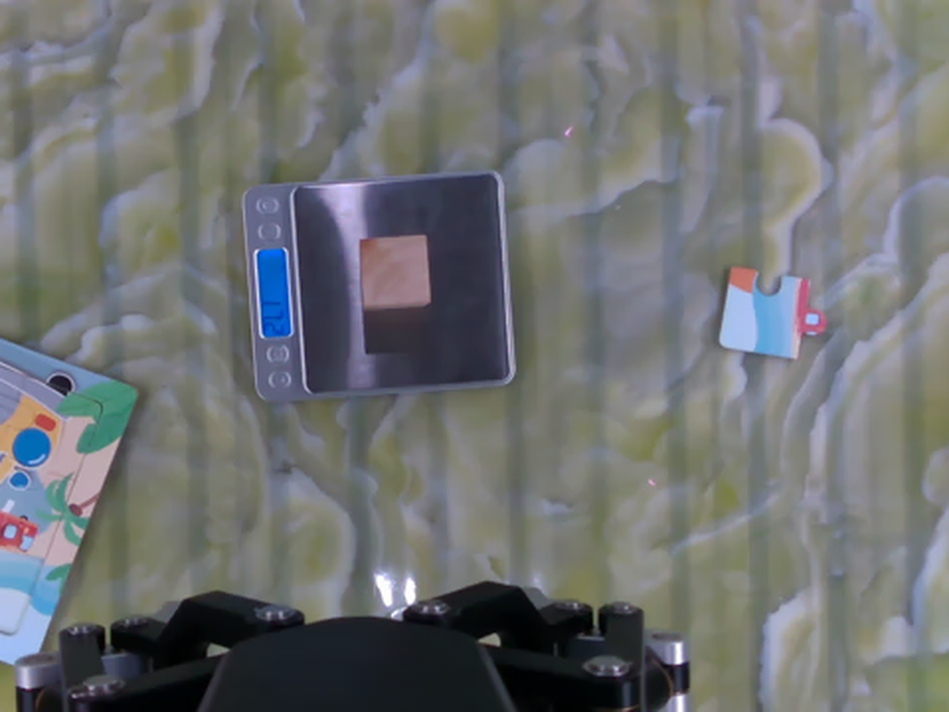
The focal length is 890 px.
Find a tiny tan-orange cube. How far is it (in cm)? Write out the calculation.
Position in the image: (394, 267)
Edges: (392, 238), (397, 308)
Apparent size = √((397 - 392)² + (308 - 238)²) = 70 px
Real size ≈ 3.1 cm
Depth = focal length · real size / apparent size = 890 · 3.1 / 70 = 39.4 cm
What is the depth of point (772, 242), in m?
0.45
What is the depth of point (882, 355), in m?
0.46
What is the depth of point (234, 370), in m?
0.45
